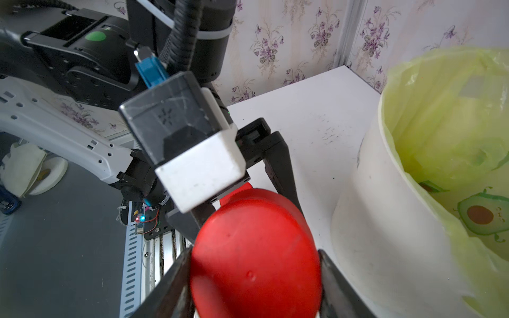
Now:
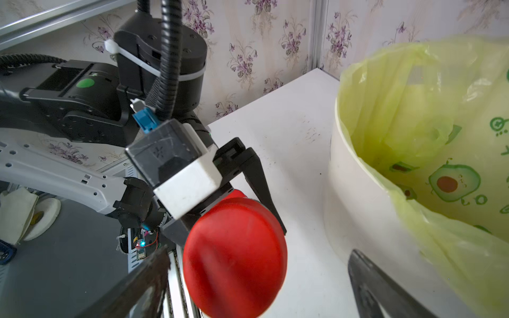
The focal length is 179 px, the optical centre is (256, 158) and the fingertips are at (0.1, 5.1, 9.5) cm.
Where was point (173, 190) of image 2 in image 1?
[182, 172]
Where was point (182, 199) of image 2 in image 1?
[193, 186]
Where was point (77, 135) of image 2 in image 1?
[82, 96]
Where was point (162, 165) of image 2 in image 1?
[170, 135]
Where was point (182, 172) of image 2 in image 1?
[196, 149]
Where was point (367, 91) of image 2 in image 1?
[412, 96]
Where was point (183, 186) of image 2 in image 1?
[196, 169]
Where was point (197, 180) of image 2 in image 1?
[216, 163]
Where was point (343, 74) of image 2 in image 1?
[390, 71]
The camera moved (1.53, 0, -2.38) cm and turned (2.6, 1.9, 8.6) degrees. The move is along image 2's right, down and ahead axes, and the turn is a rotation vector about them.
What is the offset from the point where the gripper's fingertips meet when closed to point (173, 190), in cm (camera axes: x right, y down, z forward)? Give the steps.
Match in image 1: (182, 172)
Lens distortion: small
Without the rotation = (182, 172) rotated by (-2.6, -1.9, -8.6) degrees = (178, 192)
Parallax in x = 178 − 173 = 5 px, too small to triangulate
Depth ≈ 10.2 cm
Right of the camera = (x − centre x) × depth ÷ focal length = (173 − 256) × 10.2 ÷ 179 = -4.7 cm
Down from the camera = (y − centre y) × depth ÷ focal length = (190 − 158) × 10.2 ÷ 179 = 1.8 cm
From the fingertips = (right, down, depth) − fingertips = (-4.7, 1.8, 10.2) − (0.1, 5.1, 9.5) = (-4.8, -3.3, 0.7) cm
Would the fingertips close on that exact spot? no
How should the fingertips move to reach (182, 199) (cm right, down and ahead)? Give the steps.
Match in image 1: (193, 186)
Lens distortion: small
Without the rotation = (193, 186) rotated by (-2.6, -1.9, -8.6) degrees = (191, 205)
Parallax in x = 191 − 182 = 9 px, too small to triangulate
Depth ≈ 10.3 cm
Right of the camera ≈ -4.3 cm
Down from the camera ≈ 2.2 cm
From the fingertips = (right, down, depth) − fingertips = (-4.3, 2.2, 10.3) − (0.1, 5.1, 9.5) = (-4.4, -2.9, 0.8) cm
Would the fingertips close on that exact spot? no
